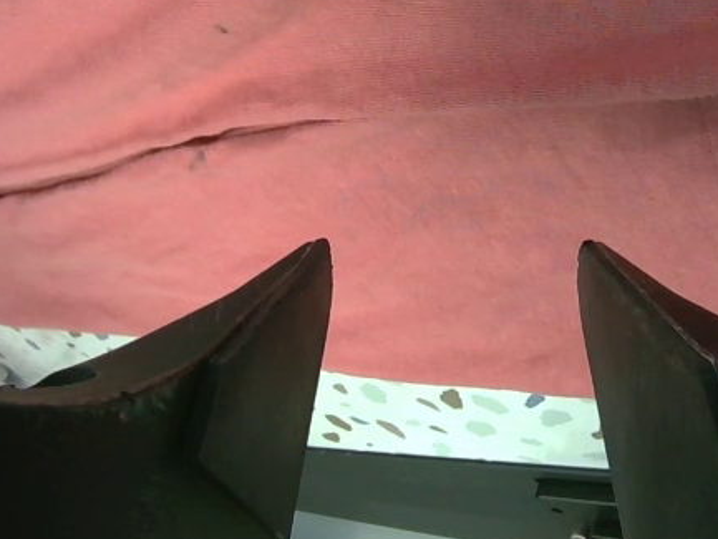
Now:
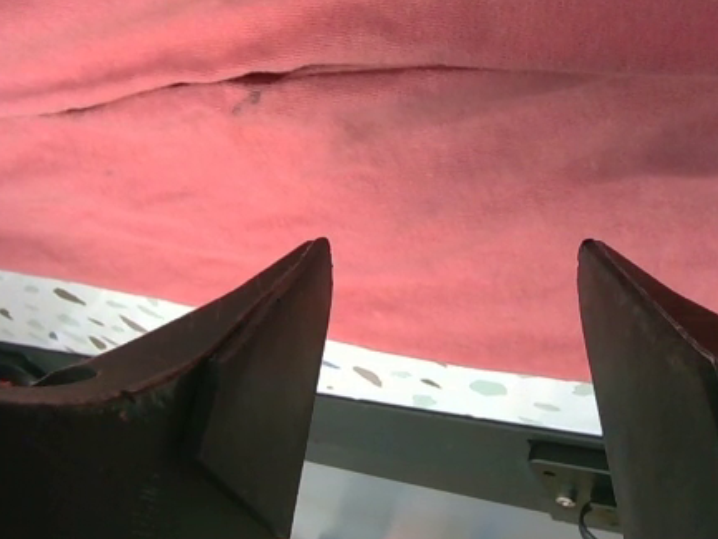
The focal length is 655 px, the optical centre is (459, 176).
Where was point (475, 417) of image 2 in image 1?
[484, 460]
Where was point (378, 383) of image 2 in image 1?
[401, 435]
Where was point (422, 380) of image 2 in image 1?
[430, 427]
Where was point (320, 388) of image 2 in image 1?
[364, 446]
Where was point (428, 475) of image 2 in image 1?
[478, 528]
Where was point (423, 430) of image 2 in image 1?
[453, 479]
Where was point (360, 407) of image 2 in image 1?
[398, 461]
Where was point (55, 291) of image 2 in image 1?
hidden
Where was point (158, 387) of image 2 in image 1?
on the gripper
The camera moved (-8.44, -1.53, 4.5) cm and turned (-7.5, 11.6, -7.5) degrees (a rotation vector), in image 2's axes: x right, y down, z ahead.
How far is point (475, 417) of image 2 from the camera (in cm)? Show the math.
In image 1: (484, 460)
Lens distortion: small
Corrected for the turn = (484, 460) rotated by (7.5, -11.6, 7.5) degrees = (321, 359)
Parallax in x = 321 - 475 = -154 px
Pixels from centre = 321 - 459 = -138 px
Depth = (focal length · move right - pixels from centre · move ahead) / parallax = (655 · (-8.44) - (-138) · 4.5) / (-154) = (-5528.2 - (-621)) / (-154) = -4907.2 / (-154) = 31.9 cm
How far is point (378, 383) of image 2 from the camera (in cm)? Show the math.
In image 1: (401, 435)
Lens distortion: small
Corrected for the turn = (401, 435) rotated by (7.5, -11.6, 7.5) degrees = (240, 331)
Parallax in x = 240 - 378 = -138 px
Pixels from centre = 240 - 459 = -219 px
Depth = (focal length · move right - pixels from centre · move ahead) / parallax = (655 · (-8.44) - (-219) · 4.5) / (-138) = (-5528.2 - (-985.5)) / (-138) = -4542.7 / (-138) = 32.9 cm
